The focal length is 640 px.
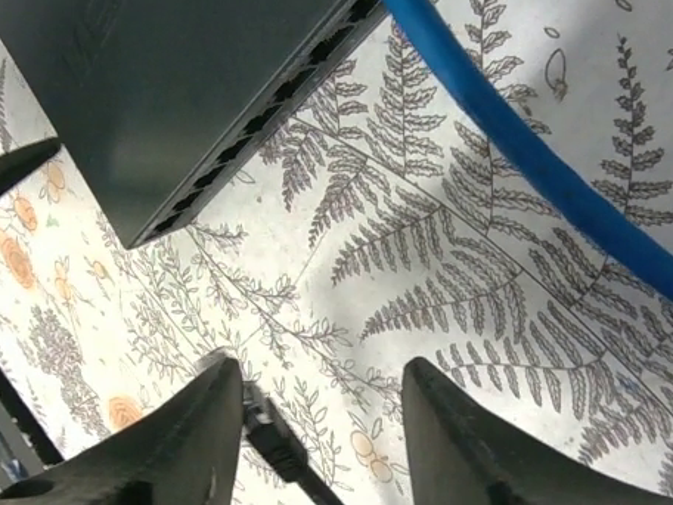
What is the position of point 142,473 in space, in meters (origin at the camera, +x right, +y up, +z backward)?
(-0.024, -0.027, -0.077)

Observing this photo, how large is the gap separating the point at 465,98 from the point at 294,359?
12.6 centimetres

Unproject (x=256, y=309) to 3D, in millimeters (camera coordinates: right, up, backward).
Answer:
(-27, -19, -213)

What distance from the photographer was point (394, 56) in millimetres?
149

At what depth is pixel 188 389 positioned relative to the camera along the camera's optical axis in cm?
11.7

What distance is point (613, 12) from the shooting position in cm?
11.8

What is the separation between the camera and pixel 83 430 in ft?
1.146

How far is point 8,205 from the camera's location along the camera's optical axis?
307 millimetres

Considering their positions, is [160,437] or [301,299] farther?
[301,299]

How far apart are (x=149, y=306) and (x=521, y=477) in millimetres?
205

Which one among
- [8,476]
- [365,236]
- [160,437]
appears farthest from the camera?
[8,476]

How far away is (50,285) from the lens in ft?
1.011

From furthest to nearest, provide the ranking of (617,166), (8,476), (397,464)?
(8,476)
(397,464)
(617,166)

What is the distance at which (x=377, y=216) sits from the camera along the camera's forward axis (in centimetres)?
16.7

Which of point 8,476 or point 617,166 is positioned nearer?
point 617,166

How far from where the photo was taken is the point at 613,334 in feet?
0.450

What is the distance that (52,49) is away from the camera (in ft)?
0.623

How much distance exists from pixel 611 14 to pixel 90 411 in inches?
12.15

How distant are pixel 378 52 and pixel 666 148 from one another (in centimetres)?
6.6

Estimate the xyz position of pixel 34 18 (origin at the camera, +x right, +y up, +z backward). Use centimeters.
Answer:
(-8.9, 6.9, -19.0)

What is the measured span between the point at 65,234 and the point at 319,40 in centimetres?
19.1

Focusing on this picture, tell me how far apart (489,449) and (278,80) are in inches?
3.57

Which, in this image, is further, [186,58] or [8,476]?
[8,476]
